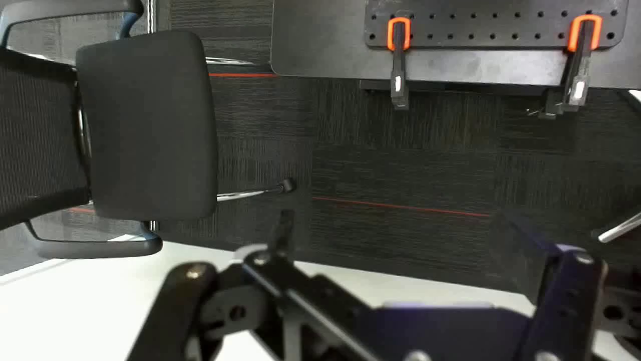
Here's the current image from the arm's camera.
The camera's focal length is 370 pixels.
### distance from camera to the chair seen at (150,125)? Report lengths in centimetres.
87.3 centimetres

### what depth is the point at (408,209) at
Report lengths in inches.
49.6 inches

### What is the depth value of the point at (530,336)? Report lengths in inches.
3.0 inches

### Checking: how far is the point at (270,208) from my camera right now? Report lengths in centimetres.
141.0 centimetres

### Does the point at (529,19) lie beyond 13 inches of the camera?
Yes

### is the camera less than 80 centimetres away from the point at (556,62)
Yes

